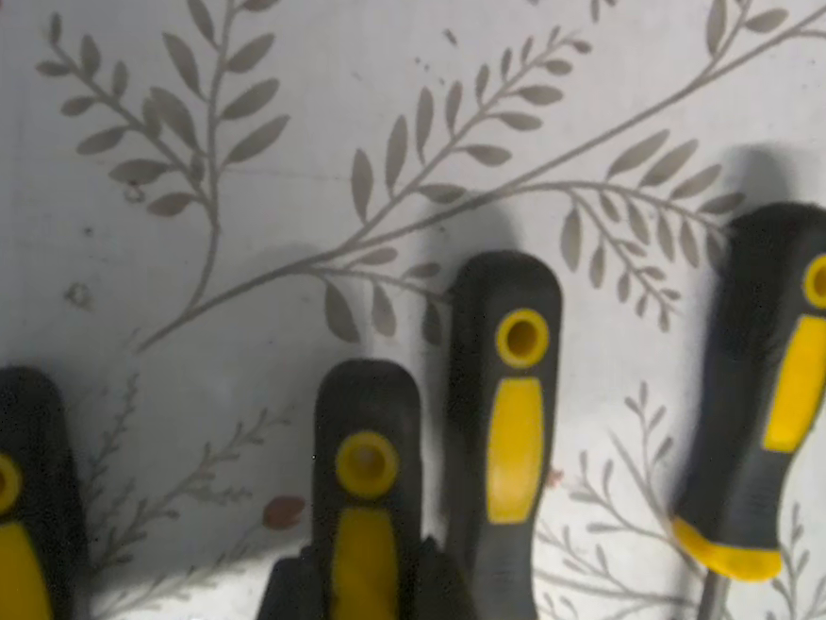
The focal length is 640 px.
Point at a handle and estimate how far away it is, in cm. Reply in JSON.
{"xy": [795, 249], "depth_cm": 10.2}
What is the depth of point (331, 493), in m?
0.09
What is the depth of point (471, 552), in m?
0.10
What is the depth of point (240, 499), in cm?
10.3
